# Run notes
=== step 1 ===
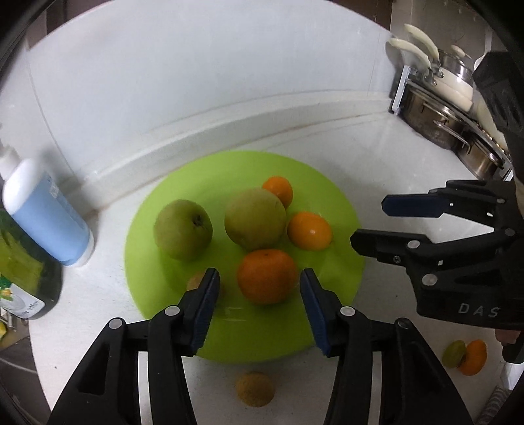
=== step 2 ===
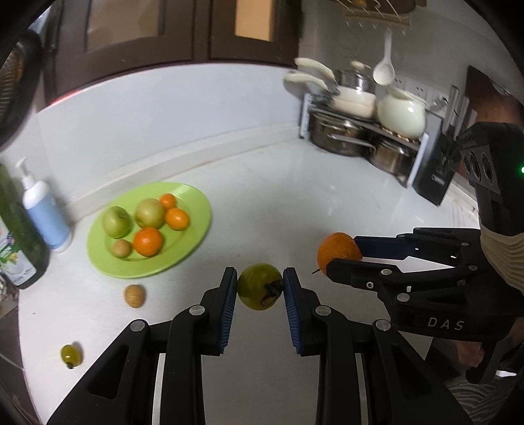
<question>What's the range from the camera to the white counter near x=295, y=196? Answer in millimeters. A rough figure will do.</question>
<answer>approx. 384 mm</answer>
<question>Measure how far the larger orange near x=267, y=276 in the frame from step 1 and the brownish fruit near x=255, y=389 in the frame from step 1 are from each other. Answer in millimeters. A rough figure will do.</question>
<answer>approx. 78 mm</answer>
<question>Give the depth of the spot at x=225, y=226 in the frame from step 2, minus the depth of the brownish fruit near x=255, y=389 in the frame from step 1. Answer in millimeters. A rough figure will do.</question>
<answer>216 mm</answer>
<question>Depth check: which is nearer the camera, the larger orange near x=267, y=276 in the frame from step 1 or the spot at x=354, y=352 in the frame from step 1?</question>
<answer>the spot at x=354, y=352 in the frame from step 1</answer>
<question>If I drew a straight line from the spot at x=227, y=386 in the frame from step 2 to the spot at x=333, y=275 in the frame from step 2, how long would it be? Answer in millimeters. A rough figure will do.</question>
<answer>approx. 146 mm</answer>
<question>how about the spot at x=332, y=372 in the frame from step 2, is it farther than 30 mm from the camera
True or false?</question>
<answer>true</answer>
